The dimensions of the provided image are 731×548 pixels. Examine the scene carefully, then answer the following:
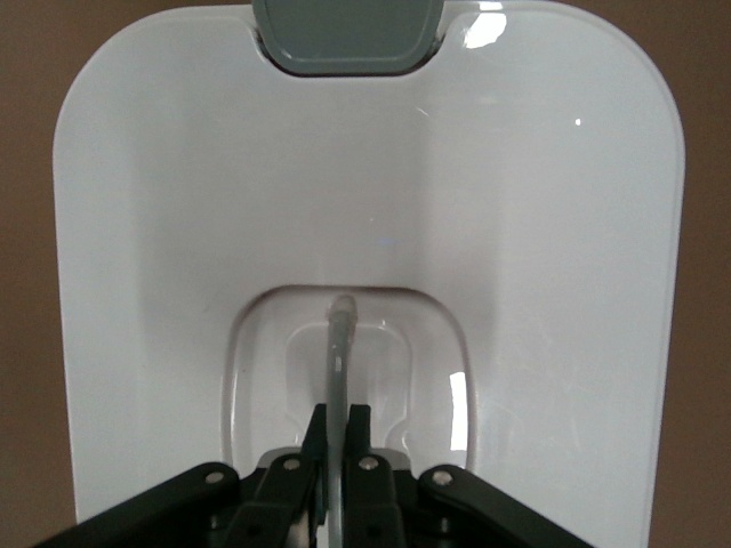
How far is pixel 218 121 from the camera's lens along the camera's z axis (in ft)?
0.516

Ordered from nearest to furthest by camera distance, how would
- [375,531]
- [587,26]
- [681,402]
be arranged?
[375,531] → [587,26] → [681,402]

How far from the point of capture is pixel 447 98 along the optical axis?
5.87 inches

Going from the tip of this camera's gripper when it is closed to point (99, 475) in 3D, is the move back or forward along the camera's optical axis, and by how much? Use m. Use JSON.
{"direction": "forward", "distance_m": 0.019}

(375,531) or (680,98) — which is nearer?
(375,531)

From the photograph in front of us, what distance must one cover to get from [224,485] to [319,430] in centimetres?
3.8

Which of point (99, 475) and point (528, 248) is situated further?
point (99, 475)

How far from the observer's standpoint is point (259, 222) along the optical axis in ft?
0.529

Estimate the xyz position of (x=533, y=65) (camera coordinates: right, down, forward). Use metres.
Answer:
(0.055, -0.071, 0.146)

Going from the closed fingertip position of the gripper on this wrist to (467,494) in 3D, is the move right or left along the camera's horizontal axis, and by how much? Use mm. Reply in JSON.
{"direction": "right", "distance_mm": 33}

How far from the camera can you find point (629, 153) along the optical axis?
147mm

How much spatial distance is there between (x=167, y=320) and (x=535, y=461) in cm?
15.0

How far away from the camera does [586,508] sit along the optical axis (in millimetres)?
167

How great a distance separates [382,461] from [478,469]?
0.063 metres

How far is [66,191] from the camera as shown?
0.548 feet

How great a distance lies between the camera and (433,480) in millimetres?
109

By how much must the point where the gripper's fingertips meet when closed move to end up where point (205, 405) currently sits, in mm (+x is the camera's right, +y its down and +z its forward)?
(-53, -13, 7)

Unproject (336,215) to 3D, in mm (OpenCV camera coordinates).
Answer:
(-12, -23, 159)

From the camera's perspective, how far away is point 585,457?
0.539ft

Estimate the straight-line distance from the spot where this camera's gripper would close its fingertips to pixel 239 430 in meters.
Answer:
0.042

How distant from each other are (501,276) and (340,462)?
8.2cm

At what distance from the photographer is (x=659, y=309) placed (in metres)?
0.154

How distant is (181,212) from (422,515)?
130 millimetres

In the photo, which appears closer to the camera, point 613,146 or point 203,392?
point 613,146

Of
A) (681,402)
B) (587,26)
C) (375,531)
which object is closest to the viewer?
(375,531)

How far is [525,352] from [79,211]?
0.176m

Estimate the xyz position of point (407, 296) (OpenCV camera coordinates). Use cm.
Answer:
(1.4, 0.6, 15.9)
